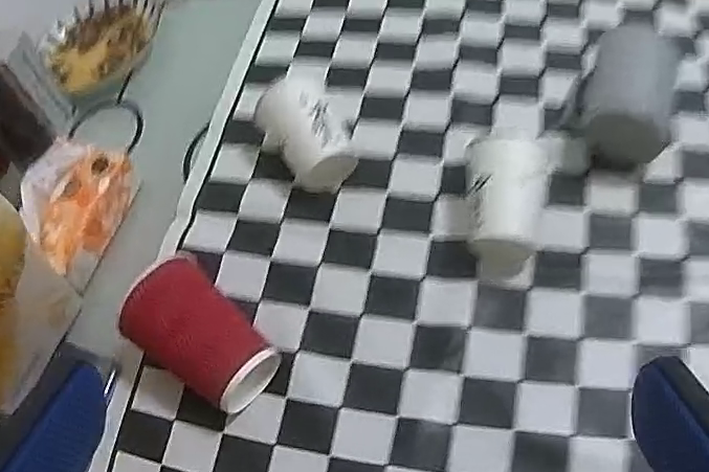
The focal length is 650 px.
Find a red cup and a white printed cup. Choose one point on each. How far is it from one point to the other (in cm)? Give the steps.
Red cup: at (189, 329), depth ≈ 44.8 cm
White printed cup: at (298, 120), depth ≈ 55.9 cm
Offset in the image plane ≈ 17.4 cm
Depth offset = 55.9 - 44.8 = 11.1 cm
Distance = sqrt(offset in the image plane^2 + depth offset^2) = sqrt(17.4^2 + 11.1^2) = 20.6 cm
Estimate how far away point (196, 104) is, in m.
0.681
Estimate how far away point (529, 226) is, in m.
0.485
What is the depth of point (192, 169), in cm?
62.3
